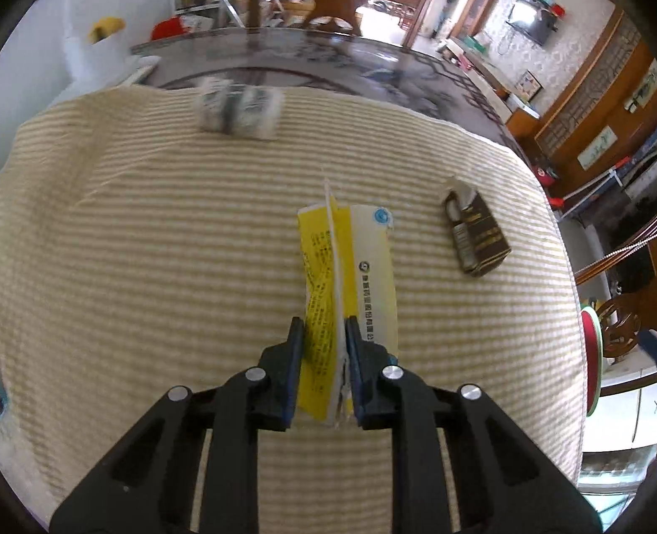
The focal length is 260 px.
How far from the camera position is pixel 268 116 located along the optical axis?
0.18 metres

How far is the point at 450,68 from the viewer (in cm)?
39.8

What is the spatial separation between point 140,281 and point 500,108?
2.79 metres

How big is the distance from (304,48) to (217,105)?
273 mm

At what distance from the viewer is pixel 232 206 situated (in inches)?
7.04

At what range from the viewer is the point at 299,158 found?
0.679 feet

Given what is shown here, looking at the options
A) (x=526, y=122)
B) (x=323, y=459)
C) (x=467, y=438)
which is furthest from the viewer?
(x=526, y=122)

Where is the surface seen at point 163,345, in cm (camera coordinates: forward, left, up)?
(13.4, 10.4, -5.0)

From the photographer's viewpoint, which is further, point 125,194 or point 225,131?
point 225,131

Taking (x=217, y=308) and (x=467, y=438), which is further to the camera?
(x=217, y=308)

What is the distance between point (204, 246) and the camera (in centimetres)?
16.3

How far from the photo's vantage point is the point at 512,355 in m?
0.17

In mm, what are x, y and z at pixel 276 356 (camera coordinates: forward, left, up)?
(91, 19, -33)

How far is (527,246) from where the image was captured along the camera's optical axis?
224 mm

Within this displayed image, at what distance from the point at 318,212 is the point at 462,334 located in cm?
14.1

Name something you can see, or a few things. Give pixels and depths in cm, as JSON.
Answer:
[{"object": "striped yellow cloth", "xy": [159, 248], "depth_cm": 15.5}, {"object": "brown crushed box", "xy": [476, 231], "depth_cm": 18.9}]

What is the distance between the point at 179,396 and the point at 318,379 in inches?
2.36

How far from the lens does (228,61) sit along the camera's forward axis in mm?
269
